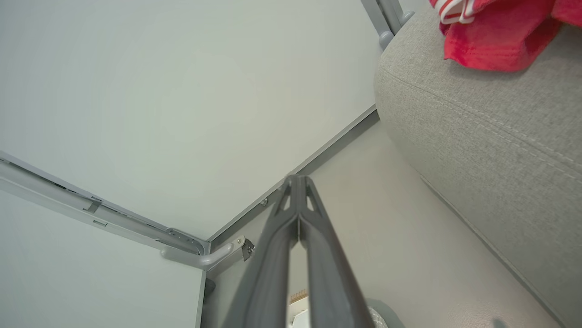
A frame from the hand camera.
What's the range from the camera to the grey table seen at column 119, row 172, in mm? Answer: Grey table not visible.
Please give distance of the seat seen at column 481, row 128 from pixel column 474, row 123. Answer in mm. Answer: 8
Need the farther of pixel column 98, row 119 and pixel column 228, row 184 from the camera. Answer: pixel column 228, row 184
